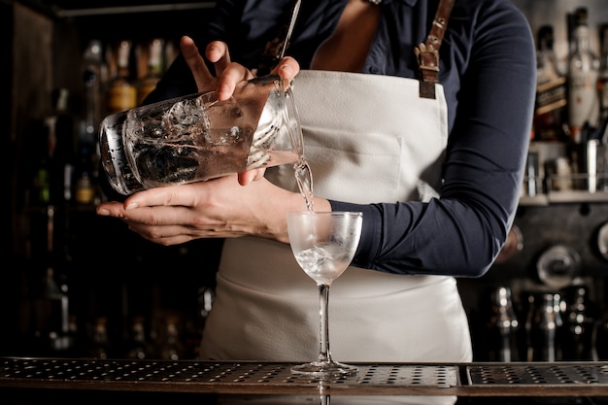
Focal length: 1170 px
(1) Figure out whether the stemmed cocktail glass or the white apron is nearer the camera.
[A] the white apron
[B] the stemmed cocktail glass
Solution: [B] the stemmed cocktail glass
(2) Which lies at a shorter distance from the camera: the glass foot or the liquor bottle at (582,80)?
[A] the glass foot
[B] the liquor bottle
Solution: [A] the glass foot
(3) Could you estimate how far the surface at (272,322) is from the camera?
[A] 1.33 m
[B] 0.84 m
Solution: [A] 1.33 m
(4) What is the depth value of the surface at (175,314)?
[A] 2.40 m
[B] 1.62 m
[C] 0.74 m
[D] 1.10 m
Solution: [A] 2.40 m
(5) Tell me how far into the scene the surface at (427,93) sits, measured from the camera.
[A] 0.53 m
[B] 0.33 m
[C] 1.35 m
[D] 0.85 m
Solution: [C] 1.35 m
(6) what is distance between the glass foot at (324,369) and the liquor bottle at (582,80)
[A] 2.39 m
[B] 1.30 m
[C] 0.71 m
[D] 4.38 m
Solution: [B] 1.30 m
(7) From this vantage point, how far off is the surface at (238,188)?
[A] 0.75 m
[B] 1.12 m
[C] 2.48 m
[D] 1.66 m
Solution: [B] 1.12 m
